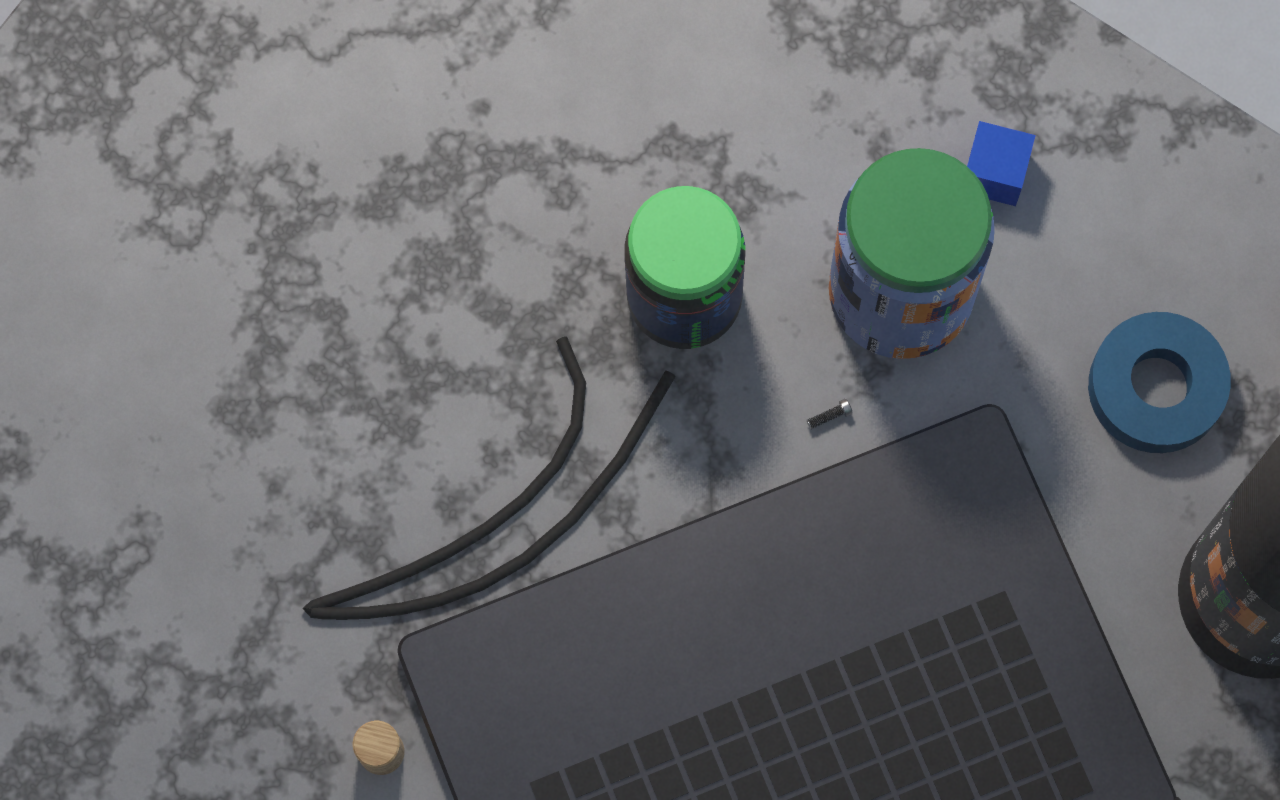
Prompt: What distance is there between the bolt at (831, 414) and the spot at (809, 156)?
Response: 0.15m

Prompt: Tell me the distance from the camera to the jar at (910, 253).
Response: 1.51m

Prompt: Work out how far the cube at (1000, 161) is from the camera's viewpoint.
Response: 1.63m

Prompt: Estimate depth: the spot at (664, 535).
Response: 1.60m

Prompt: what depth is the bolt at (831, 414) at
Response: 1.62m

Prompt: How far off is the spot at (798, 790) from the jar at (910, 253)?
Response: 0.28m

